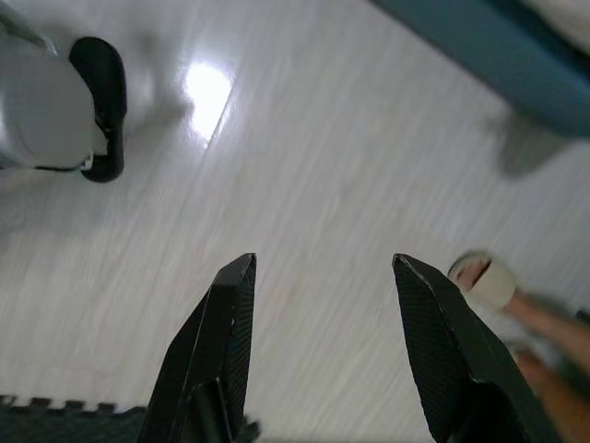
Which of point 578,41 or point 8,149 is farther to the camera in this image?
point 578,41

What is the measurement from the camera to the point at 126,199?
0.581 m

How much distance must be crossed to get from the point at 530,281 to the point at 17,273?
104.5cm

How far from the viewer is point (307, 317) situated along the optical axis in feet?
2.365

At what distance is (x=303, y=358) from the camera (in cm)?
75.0

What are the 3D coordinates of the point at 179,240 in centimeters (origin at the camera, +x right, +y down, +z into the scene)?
(-19.2, 4.3, 61.9)

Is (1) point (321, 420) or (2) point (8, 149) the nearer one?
(2) point (8, 149)

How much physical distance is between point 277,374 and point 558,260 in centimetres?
71.8

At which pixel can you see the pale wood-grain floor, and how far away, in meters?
(305, 158), 0.619 meters

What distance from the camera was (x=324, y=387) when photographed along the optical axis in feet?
2.589

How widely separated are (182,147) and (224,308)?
534 millimetres

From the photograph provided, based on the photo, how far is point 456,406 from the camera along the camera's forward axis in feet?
0.226

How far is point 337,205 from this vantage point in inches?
26.00

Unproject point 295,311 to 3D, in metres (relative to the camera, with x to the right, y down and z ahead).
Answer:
(0.002, 0.184, 0.707)

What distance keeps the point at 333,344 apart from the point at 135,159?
51.6 centimetres

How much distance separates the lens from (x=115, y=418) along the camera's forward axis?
0.673 m

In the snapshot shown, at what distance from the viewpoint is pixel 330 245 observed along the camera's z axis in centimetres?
68.2
